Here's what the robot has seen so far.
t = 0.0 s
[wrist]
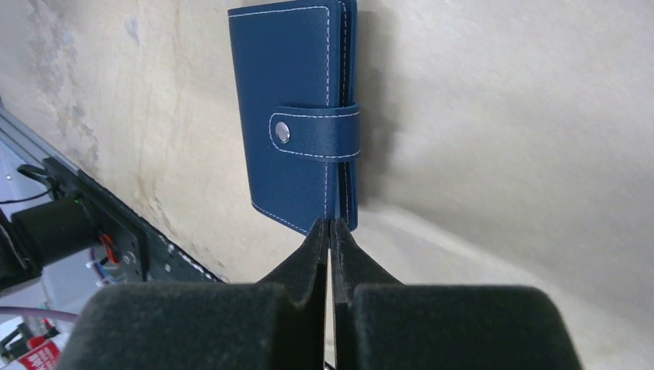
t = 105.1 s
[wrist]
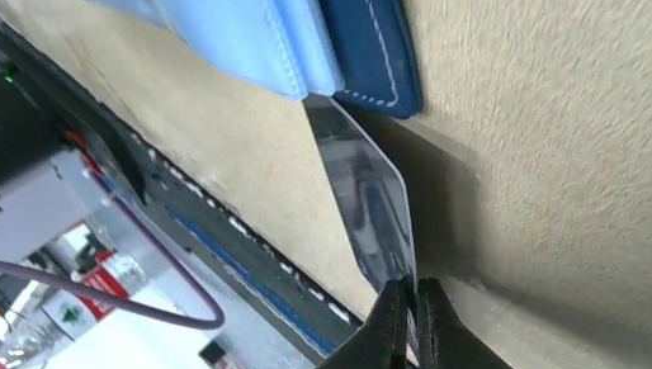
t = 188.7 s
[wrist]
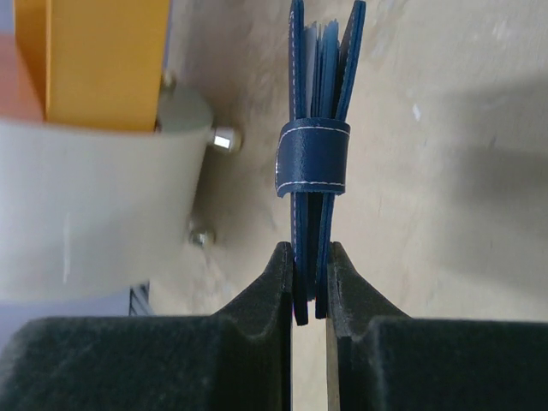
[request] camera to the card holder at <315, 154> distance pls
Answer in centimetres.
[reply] 11.0
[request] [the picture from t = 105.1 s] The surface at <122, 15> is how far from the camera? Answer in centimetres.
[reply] 22.3
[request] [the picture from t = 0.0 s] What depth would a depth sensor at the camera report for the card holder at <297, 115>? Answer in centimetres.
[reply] 13.6
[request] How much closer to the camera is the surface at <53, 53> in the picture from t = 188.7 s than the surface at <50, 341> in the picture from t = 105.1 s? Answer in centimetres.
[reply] 53.7
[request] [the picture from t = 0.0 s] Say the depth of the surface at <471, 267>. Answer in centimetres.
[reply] 15.4
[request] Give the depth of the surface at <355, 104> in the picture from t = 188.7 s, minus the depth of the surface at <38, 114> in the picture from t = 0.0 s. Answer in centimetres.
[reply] -11.9
